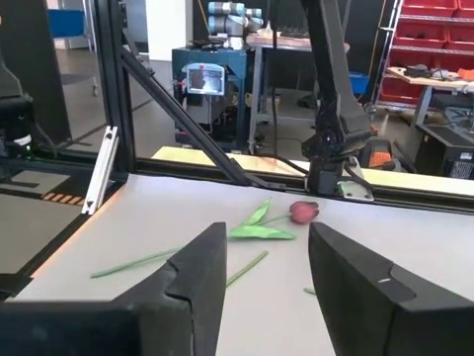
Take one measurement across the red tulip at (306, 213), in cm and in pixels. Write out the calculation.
Real size ≈ 4.4 cm
Edges: (289, 213), (318, 213)
Size in the image = 318 − 289 = 29 px
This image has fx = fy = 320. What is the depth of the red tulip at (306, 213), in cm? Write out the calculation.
Depth = focal length × real size / size in the image = 320 × 4.4 / 29 = 48.6 cm
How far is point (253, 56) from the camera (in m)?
2.51
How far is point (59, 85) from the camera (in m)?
2.72
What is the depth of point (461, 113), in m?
3.34
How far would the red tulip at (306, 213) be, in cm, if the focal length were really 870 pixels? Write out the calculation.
Depth = focal length × real size / size in the image = 870 × 4.4 / 29 = 132.0 cm
